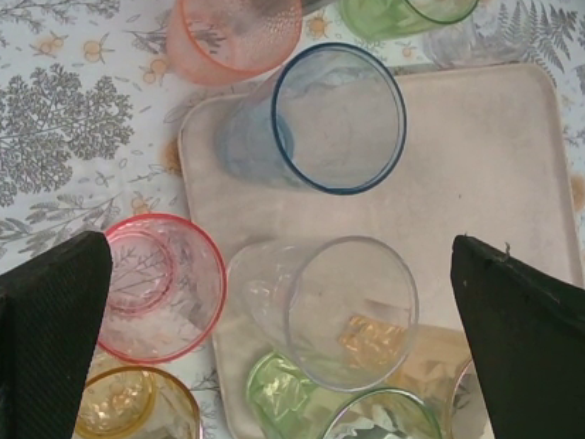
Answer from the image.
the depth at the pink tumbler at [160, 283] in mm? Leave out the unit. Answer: 398
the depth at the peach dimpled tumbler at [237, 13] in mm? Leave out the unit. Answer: 399
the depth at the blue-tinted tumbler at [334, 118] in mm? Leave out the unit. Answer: 355
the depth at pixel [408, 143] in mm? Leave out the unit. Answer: 484
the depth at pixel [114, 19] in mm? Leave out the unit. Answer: 381
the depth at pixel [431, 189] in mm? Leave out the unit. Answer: 495
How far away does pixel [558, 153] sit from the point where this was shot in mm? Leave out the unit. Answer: 555
